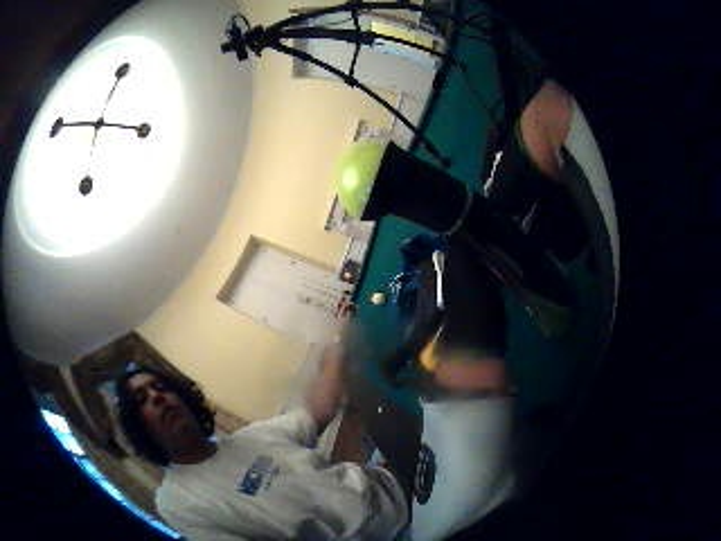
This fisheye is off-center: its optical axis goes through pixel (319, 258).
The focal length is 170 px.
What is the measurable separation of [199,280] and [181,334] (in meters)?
1.236

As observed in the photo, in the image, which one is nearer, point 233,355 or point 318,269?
point 233,355

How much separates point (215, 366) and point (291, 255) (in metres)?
2.532

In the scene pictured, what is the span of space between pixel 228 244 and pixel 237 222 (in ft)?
1.821

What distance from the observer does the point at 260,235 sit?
3691 mm

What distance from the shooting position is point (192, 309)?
9.097 feet

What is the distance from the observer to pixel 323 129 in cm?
278.1

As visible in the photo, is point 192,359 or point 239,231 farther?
point 239,231

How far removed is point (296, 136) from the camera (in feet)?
9.606

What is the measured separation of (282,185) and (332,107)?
1.828 metres

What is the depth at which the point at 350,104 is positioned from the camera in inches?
98.53

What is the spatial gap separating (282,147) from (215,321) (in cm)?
353.1

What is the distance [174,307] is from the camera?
2.732 m

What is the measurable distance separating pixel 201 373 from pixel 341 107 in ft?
16.653

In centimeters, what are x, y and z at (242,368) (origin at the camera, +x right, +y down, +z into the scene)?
(-116.9, 166.3, 221.9)

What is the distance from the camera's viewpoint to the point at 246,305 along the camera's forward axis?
319.4cm

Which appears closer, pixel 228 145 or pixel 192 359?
pixel 192 359

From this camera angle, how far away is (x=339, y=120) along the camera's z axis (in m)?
2.657

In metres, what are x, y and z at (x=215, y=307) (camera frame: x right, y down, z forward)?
(-1.950, 0.916, 2.886)

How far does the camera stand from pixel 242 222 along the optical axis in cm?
370.5

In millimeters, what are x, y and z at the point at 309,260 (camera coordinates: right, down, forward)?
(-202, 32, 3575)
